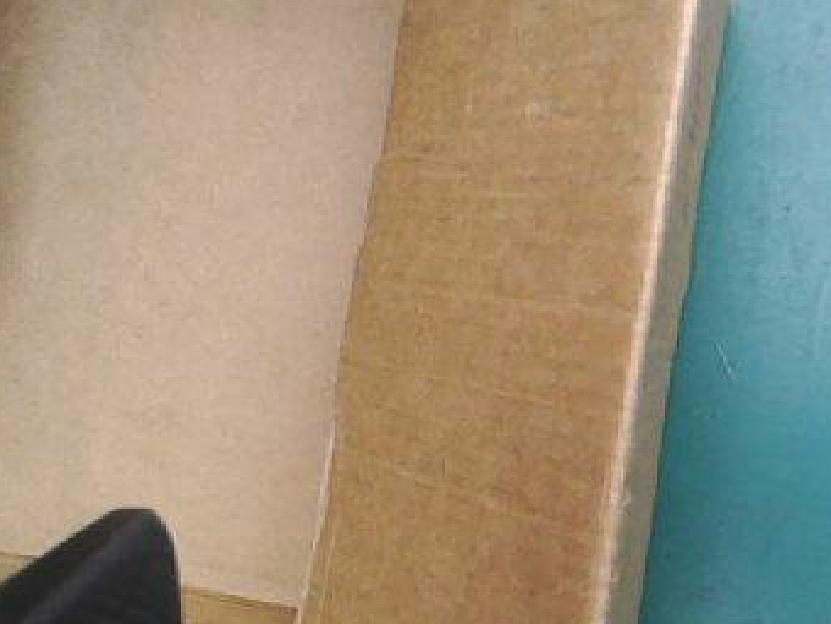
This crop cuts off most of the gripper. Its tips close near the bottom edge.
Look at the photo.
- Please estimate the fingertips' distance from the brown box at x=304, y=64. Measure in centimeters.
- ~24.3cm
